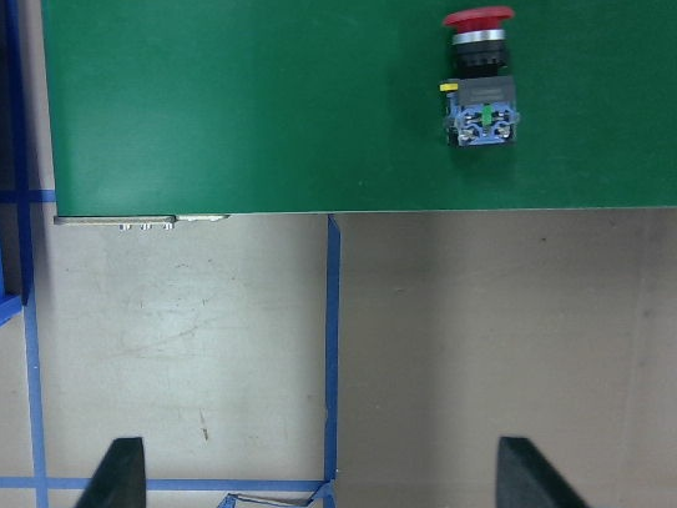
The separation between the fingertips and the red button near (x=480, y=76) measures 0.261 meters.
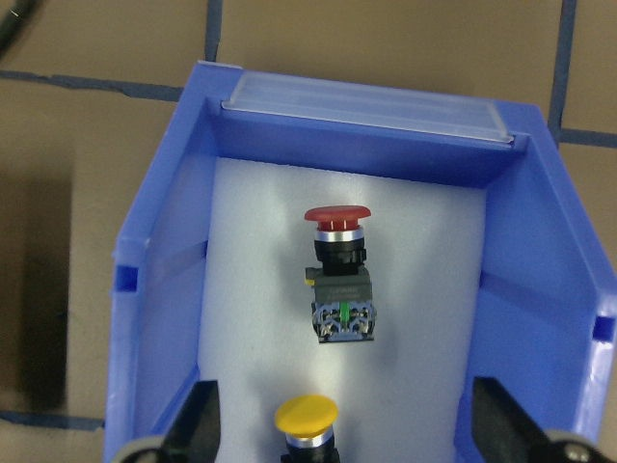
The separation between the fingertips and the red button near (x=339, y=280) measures 0.099 meters.
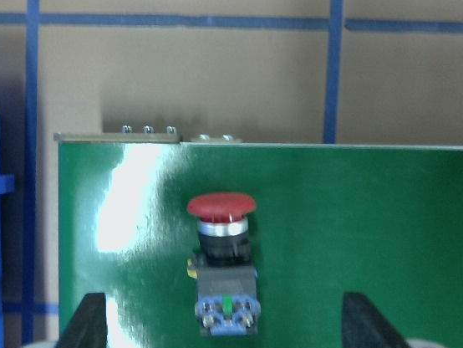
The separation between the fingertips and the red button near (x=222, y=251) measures 0.077 meters.
